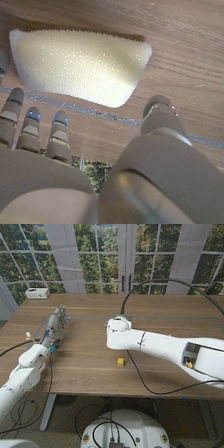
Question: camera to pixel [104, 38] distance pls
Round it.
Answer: About 15 centimeters from the camera.

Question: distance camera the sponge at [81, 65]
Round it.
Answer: 15 centimeters, roughly.

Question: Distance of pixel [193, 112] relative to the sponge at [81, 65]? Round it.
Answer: About 16 centimeters, straight-line.

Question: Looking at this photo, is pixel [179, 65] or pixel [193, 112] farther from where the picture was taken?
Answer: pixel [193, 112]

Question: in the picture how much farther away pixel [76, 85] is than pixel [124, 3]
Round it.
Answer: By about 4 centimeters.

